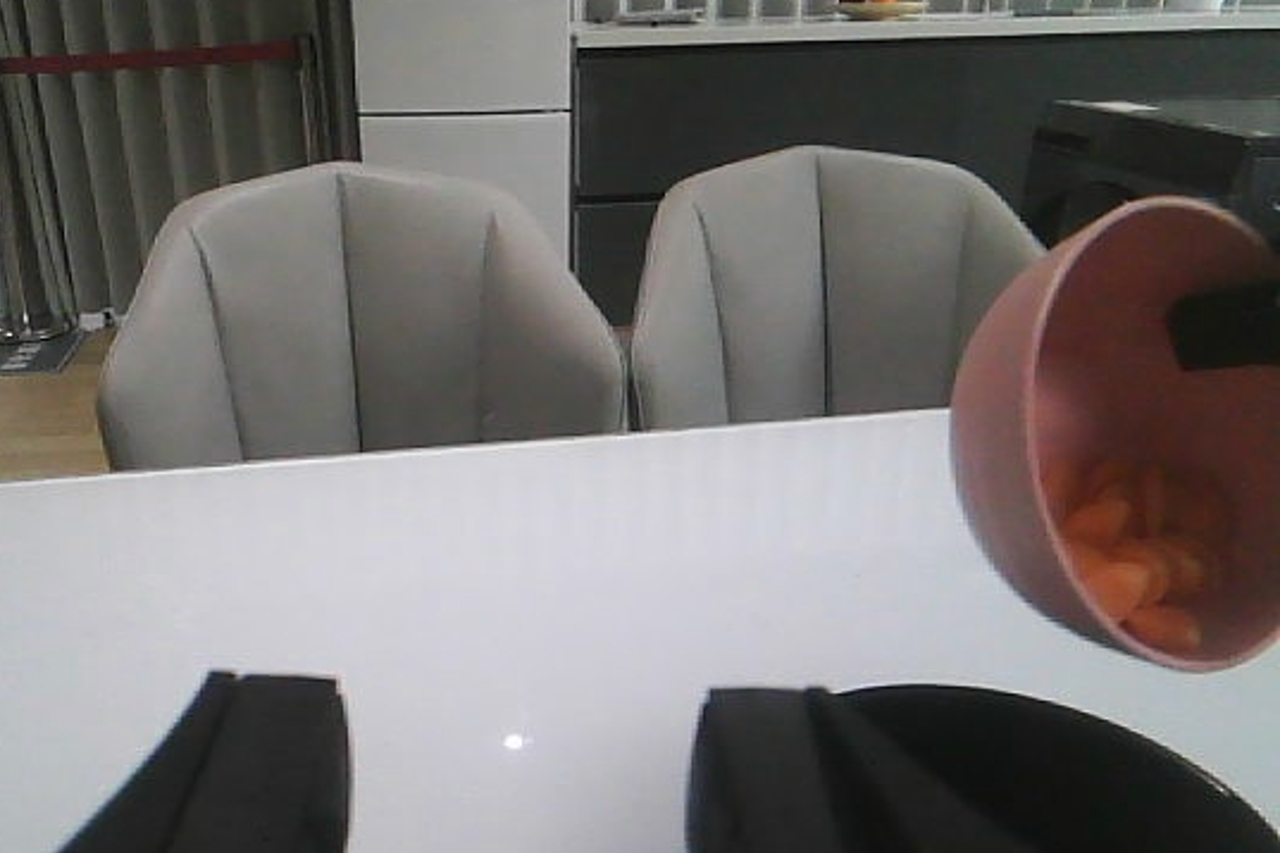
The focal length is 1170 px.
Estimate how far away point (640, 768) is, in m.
0.543
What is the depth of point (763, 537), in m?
0.761
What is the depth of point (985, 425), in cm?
32.3
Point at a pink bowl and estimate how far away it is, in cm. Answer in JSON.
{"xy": [1071, 375], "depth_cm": 38.3}
